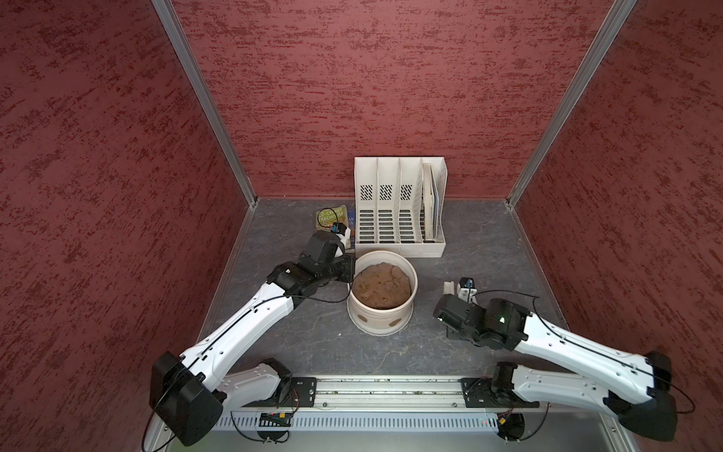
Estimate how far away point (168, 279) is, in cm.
75.8
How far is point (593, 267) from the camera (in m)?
0.82
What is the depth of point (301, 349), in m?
0.83
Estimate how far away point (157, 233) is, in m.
0.72
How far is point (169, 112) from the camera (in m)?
0.76
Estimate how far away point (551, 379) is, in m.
0.58
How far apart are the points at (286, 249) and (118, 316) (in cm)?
53.0
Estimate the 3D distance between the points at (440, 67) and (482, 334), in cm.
75.8
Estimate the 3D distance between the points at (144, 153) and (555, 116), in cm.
124.8
